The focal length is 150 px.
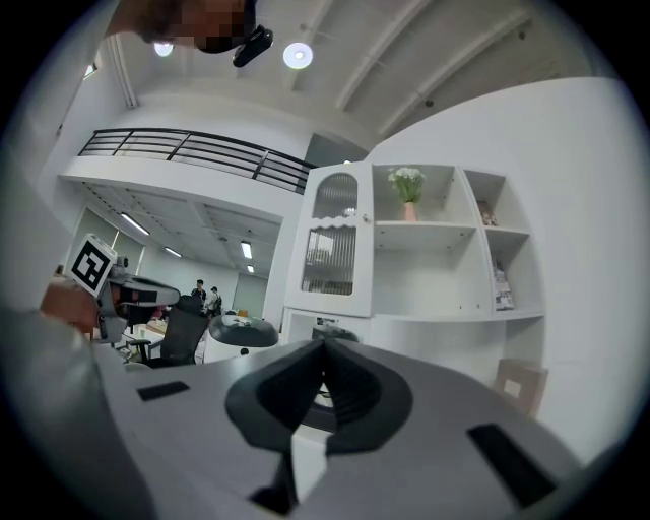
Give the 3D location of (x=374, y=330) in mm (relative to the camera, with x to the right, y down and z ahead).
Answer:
(454, 648, 1328)

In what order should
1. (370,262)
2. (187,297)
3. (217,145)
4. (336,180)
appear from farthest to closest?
(217,145) > (187,297) > (336,180) > (370,262)

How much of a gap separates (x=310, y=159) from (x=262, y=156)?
6.186ft

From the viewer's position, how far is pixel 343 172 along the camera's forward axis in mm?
626

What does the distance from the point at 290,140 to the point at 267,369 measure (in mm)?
3689

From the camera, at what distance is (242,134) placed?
2.197m

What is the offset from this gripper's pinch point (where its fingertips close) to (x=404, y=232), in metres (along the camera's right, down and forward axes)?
(0.304, -0.164, 0.428)

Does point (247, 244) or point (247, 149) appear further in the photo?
point (247, 244)

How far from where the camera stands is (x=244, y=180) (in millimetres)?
1808

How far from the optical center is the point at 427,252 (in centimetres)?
64.8

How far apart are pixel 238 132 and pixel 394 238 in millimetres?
3450

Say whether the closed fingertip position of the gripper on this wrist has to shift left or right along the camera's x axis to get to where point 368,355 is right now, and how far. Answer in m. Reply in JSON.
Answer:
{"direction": "right", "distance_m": 0.032}

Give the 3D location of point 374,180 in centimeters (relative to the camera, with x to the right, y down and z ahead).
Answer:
(23.3, -39.1, 66.9)

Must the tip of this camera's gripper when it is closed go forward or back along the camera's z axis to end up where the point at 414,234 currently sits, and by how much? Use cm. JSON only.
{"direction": "forward", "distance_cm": 42.5}

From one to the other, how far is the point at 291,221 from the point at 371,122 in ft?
13.587

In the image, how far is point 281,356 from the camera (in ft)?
0.259

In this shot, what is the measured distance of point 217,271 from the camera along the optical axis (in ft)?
16.975

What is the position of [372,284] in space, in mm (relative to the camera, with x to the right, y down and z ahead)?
(142, 72, 453)

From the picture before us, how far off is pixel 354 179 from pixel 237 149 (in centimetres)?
262.2

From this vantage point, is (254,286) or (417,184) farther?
(254,286)

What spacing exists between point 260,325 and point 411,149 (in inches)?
85.72

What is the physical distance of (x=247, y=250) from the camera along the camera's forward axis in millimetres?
3179

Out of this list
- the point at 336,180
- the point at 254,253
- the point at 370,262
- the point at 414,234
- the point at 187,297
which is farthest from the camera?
the point at 254,253

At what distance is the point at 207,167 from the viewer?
71.03 inches

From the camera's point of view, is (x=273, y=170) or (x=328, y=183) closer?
(x=328, y=183)

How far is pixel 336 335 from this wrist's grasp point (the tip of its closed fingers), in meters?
1.256

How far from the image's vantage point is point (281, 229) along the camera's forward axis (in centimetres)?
194.0
